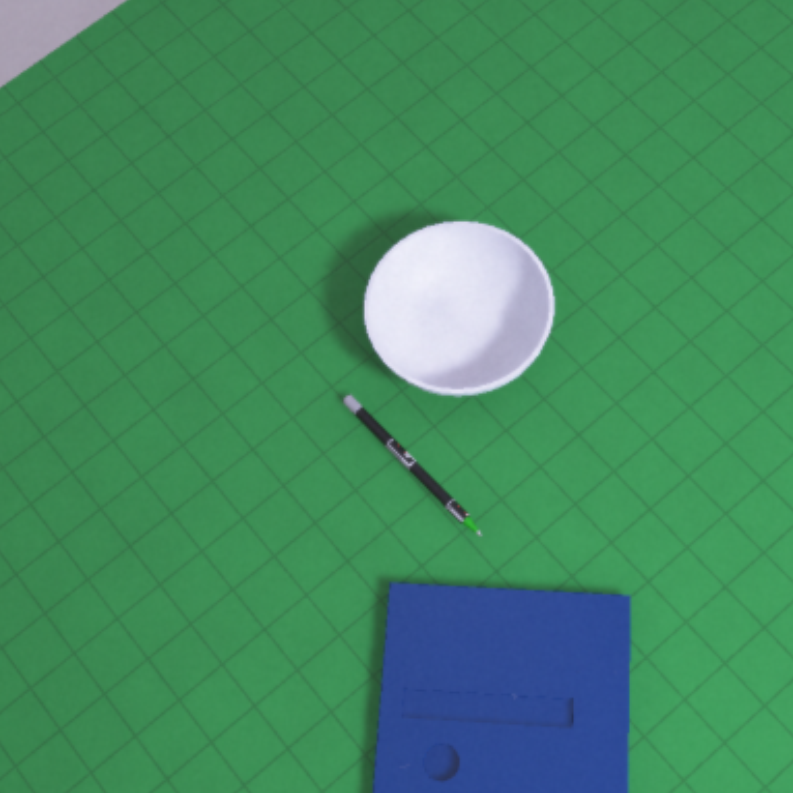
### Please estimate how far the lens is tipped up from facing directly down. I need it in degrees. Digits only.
23

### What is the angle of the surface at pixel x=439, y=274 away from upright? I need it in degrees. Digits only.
56

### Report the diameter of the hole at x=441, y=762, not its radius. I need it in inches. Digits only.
1

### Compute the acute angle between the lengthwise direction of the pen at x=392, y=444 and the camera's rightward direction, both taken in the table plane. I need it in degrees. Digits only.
48

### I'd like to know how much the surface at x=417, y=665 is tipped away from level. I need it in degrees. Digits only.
0

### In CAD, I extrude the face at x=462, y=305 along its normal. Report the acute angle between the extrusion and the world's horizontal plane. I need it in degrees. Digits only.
90

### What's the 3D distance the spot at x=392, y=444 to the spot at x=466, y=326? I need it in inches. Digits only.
4

